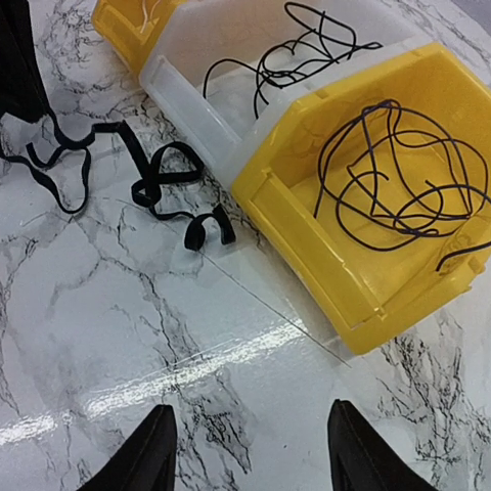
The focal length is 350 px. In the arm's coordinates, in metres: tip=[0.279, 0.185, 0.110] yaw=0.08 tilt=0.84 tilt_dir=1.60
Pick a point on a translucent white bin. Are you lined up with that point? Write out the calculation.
Translucent white bin: at (208, 31)
Going straight down, the gripper lands at: (241, 402)
Offset right in the picture ~ -0.028 m
Offset up in the picture ~ 0.241 m
Picture right, in the arm's axes = (cos(yaw), sin(yaw)) = (cos(0.08), sin(0.08)) = (0.997, 0.080)
Picture up, in the arm's axes = (-sin(yaw), cos(yaw)) = (-0.080, 0.997)
Move = offset right * picture right + offset up * picture up = -0.028 * (0.997, 0.080) + 0.241 * (-0.080, 0.997) = (-0.047, 0.238) m
Target = tip + move = (0.279, 0.185) + (-0.047, 0.238) = (0.232, 0.423) m
Length of the move = sqrt((-0.047)**2 + 0.238**2) = 0.243 m
Lined up (within 0.02 m)? 0.243 >= 0.02, so no
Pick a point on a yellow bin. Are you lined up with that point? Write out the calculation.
Yellow bin: at (282, 194)
Going straight down, the gripper lands at: (241, 402)
Offset right in the picture ~ 0.020 m
Offset up in the picture ~ 0.106 m
Picture right, in the arm's axes = (cos(yaw), sin(yaw)) = (cos(0.08), sin(0.08)) = (0.997, 0.080)
Picture up, in the arm's axes = (-sin(yaw), cos(yaw)) = (-0.080, 0.997)
Move = offset right * picture right + offset up * picture up = 0.020 * (0.997, 0.080) + 0.106 * (-0.080, 0.997) = (0.011, 0.107) m
Target = tip + move = (0.279, 0.185) + (0.011, 0.107) = (0.290, 0.292) m
Length of the move = sqrt(0.011**2 + 0.107**2) = 0.108 m
Lined up (within 0.02 m)? 0.108 >= 0.02, so no
